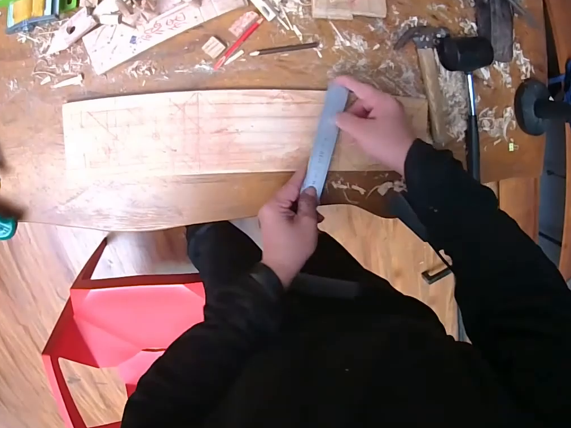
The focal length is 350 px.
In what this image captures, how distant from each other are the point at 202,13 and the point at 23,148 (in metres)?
0.332

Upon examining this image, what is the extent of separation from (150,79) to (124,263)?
38.66 inches

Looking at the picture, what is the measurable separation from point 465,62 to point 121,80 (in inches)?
20.04

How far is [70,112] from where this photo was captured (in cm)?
40.4

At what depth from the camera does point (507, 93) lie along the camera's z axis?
1.752 ft

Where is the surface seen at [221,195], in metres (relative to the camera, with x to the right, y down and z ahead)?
(-0.093, -0.027, 0.503)

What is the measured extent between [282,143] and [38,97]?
0.376 meters

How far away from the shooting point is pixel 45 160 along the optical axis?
0.427 meters

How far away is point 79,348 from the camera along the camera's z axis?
0.788 m

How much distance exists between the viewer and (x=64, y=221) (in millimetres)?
459

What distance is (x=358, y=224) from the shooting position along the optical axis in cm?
135.2

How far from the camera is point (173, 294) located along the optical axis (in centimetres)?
84.9

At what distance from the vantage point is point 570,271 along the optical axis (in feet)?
3.239

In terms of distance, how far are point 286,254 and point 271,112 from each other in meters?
0.194

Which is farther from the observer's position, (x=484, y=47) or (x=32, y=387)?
(x=32, y=387)

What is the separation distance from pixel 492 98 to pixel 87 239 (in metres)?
1.347

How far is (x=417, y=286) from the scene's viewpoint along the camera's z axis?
1.554m

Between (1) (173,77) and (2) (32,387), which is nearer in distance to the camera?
(1) (173,77)

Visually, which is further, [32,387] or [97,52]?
[32,387]

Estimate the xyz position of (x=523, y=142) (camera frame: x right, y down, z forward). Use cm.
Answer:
(48.4, -14.4, 57.2)

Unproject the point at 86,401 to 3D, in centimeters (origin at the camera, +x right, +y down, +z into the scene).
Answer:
(-97.1, 93.1, 132.7)

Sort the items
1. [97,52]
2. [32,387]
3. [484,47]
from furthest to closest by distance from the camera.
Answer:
[32,387]
[484,47]
[97,52]

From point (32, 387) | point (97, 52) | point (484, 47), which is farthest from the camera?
point (32, 387)
